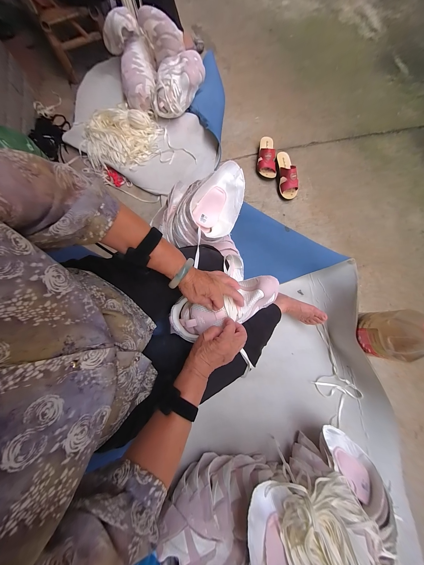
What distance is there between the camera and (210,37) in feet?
3.57

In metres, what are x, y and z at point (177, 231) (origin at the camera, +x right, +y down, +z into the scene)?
(-0.099, -0.147, 0.538)

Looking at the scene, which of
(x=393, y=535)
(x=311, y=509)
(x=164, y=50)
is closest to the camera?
(x=311, y=509)

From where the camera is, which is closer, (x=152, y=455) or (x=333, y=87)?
(x=152, y=455)

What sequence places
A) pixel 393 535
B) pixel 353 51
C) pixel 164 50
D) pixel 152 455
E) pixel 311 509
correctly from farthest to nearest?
pixel 353 51, pixel 164 50, pixel 393 535, pixel 311 509, pixel 152 455

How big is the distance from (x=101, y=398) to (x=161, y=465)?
0.12 meters

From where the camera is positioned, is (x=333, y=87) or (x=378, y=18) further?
(x=378, y=18)

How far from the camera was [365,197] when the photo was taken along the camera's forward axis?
0.88 metres

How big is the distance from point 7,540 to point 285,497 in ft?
1.88

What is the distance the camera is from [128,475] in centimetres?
22.6

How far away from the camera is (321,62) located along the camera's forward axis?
1058 millimetres

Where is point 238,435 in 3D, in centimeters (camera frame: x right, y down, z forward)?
(8.9, 51.9, 63.9)

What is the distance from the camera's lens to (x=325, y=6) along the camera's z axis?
1164 mm

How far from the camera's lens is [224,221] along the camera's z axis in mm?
600

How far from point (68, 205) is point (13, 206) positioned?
0.192 ft

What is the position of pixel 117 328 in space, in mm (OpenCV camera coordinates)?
(-153, 75, 303)

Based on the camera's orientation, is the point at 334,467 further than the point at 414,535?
No

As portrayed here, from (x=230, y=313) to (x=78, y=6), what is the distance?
1.41 metres

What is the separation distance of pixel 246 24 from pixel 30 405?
1.87 meters

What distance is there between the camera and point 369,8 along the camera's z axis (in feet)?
3.86

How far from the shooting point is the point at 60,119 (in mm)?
945

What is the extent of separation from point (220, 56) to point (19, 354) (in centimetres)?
160.9

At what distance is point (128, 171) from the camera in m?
0.86
